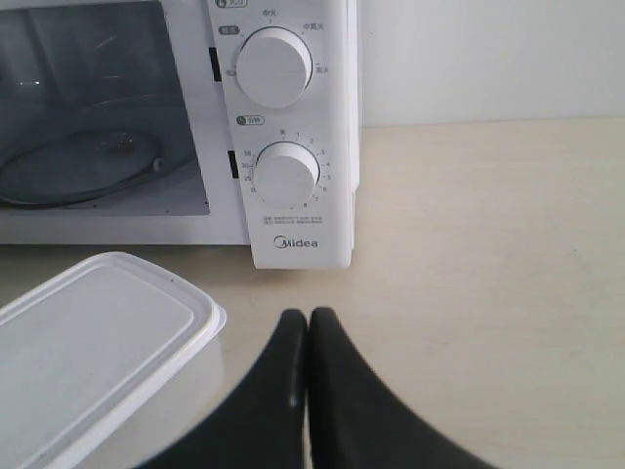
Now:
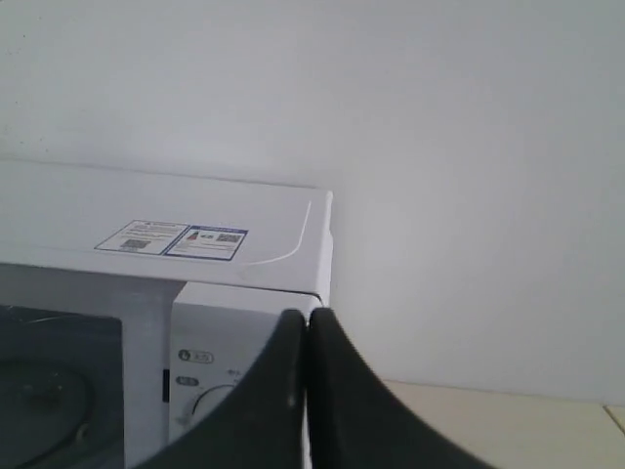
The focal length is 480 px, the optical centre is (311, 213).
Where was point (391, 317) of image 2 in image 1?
[427, 52]
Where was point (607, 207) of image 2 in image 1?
out of view
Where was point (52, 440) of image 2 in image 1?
[134, 172]
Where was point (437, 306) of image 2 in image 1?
[475, 31]
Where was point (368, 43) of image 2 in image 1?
out of view
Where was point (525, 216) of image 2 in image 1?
out of view
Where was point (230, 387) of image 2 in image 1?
[268, 28]
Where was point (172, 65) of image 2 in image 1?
out of view
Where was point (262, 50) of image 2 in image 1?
out of view
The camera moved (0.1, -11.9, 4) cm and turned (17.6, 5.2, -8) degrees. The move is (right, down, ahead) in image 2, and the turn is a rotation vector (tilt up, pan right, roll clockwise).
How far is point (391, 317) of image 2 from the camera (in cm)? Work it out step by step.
Match in image 1: (427, 52)
Lens distortion: small
Corrected for the turn = (427, 52) rotated by (-17.6, -5.2, 8) degrees = (387, 220)
Disparity in y = 220 - 317 = -97 px
Pixels from centre = 220 - 213 = 7 px
Depth = (focal length * move down - pixels from centre * move ahead) / disparity = (480 * (-11.9) - 7 * 4) / (-97) = (-5712 - 28) / (-97) = -5740 / (-97) = 59.2 cm
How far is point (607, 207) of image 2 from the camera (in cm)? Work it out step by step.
Match in image 1: out of view, so can't triangulate
Depth by eye ≈ 53.4 cm
